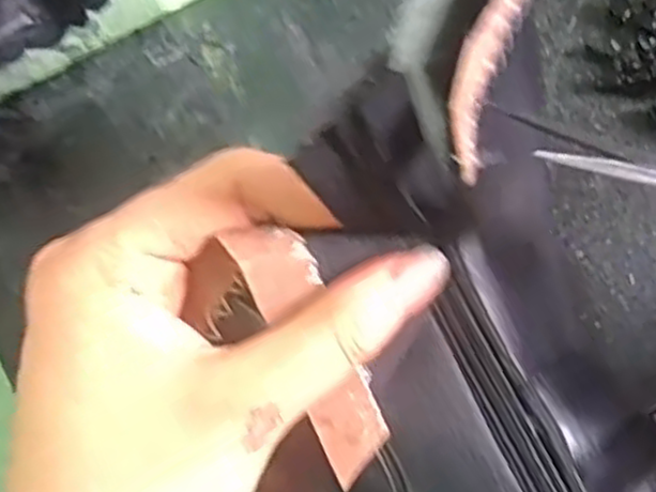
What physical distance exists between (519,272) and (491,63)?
7.1cm

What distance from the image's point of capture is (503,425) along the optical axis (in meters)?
0.19

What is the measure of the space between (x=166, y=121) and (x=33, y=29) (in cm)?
10.4

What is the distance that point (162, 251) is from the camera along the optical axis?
0.18 meters

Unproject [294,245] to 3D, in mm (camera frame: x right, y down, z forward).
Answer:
(-6, 0, 187)

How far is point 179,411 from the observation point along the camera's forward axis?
17.5 centimetres

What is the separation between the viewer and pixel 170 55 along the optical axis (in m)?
0.42

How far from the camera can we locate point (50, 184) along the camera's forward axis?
1.356 ft

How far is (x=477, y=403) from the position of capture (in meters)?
0.19

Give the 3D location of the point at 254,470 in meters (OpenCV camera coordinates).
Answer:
(-0.015, 0.051, 0.178)

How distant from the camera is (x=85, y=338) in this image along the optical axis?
7.08 inches

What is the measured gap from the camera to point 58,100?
42.2 centimetres

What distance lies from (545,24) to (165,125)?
19.5 cm

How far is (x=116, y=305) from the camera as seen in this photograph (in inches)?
7.13

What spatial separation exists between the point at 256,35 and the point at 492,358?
264mm

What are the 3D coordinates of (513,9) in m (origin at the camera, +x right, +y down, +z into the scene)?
(0.045, -0.057, 0.181)
